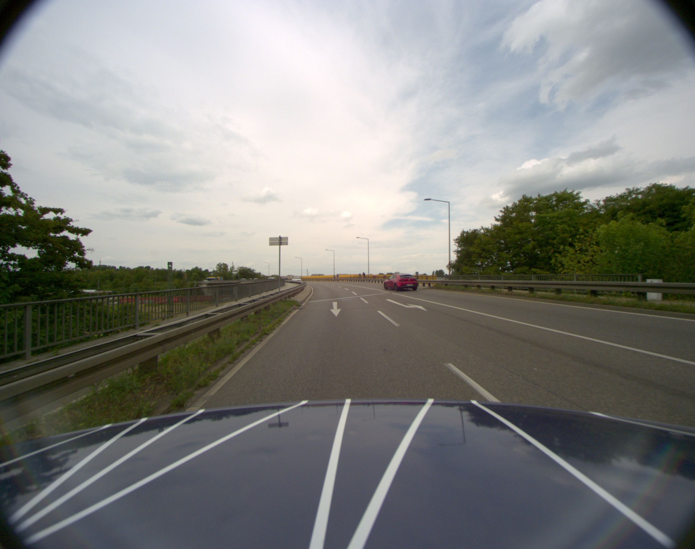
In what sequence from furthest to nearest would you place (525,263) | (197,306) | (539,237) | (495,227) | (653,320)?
1. (525,263)
2. (495,227)
3. (539,237)
4. (197,306)
5. (653,320)

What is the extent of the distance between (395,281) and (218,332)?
16102 millimetres

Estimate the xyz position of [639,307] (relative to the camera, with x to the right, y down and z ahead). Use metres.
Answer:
(8.37, 0.88, 7.04)

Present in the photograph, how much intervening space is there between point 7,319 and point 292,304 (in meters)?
8.78

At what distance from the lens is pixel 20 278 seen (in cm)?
655

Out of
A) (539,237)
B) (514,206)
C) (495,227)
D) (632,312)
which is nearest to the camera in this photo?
(632,312)

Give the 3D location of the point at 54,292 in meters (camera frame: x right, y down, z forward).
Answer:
(-8.19, 0.41, 6.79)

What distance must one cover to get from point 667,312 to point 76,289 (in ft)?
53.7

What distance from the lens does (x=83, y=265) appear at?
9176 mm

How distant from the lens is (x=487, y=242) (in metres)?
22.1

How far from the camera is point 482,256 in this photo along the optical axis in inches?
985

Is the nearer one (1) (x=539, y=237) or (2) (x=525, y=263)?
(1) (x=539, y=237)

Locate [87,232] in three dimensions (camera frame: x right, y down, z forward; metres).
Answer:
(-7.83, -1.34, 7.30)

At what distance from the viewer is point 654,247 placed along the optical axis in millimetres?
10870

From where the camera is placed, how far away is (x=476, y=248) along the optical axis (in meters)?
22.0

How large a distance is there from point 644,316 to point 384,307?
7111mm

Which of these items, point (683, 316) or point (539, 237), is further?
point (539, 237)

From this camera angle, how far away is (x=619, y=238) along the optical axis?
10.7m

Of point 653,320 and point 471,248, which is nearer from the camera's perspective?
point 653,320

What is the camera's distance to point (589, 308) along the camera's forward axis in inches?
304

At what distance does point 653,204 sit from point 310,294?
93.5ft

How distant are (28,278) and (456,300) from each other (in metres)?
14.2

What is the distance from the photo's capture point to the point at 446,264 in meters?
27.0
